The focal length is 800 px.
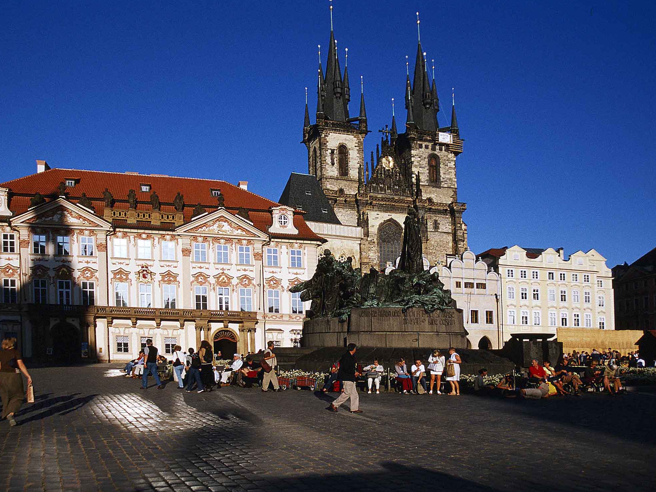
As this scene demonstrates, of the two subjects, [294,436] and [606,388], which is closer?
[294,436]

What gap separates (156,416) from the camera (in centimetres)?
1471

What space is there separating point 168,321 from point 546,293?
37367mm

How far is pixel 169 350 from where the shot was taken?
168 ft

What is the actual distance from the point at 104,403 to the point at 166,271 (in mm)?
35362

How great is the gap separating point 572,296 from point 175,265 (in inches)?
1556

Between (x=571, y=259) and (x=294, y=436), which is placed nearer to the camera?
(x=294, y=436)

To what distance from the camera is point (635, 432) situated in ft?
41.8

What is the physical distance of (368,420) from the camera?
1402 centimetres

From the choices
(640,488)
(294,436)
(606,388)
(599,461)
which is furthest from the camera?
(606,388)

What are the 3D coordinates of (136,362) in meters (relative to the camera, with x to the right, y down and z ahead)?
(-6.79, 4.14, 28.40)

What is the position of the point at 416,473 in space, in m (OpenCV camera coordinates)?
(0.98, 2.54, 8.93)

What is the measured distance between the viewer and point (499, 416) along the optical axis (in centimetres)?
1492

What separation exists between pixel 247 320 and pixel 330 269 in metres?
26.9

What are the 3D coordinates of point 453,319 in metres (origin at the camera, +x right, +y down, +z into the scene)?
(3.77, 2.23, 24.14)

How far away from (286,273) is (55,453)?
146 feet

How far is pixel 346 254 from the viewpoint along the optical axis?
7394 centimetres

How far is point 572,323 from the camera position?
2909 inches

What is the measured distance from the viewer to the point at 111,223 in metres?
51.2

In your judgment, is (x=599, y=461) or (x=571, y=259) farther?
(x=571, y=259)

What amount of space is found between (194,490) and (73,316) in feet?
142

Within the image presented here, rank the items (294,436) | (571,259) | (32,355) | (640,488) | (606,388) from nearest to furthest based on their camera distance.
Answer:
(640,488) < (294,436) < (606,388) < (32,355) < (571,259)

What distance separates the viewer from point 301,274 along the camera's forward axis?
55.2 meters
